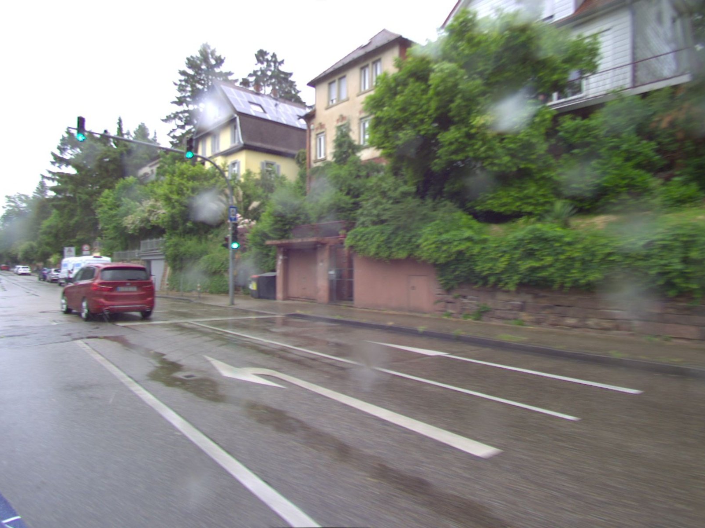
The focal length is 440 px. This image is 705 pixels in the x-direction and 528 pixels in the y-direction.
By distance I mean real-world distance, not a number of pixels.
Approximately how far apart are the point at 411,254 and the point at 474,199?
11.8 ft

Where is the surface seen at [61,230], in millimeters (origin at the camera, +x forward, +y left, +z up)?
(45160, 31138, 3508)

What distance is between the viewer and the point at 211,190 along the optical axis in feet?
89.4

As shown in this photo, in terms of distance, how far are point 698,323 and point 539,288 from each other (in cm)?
288

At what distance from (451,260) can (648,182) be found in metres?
5.66

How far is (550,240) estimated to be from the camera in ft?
33.0

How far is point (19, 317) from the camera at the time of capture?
13158 mm

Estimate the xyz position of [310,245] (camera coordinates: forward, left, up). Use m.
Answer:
(16.82, 1.63, 0.69)

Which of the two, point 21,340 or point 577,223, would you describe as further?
point 577,223

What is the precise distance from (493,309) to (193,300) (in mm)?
14795

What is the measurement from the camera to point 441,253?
12027mm

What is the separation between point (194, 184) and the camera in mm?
26751

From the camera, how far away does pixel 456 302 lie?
1215 centimetres

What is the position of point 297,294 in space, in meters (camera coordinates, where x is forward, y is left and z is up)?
(17.91, 2.29, -1.22)

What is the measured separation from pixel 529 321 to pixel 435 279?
2.87 m

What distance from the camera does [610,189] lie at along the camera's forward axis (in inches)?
501

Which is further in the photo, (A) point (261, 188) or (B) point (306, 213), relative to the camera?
(A) point (261, 188)

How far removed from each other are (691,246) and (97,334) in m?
12.6

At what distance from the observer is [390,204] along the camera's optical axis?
48.4 ft

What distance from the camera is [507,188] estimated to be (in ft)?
47.0

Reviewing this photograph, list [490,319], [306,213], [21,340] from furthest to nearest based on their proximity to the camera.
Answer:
[306,213] → [490,319] → [21,340]

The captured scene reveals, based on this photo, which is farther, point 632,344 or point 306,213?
point 306,213

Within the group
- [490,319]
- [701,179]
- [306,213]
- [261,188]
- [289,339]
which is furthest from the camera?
[261,188]
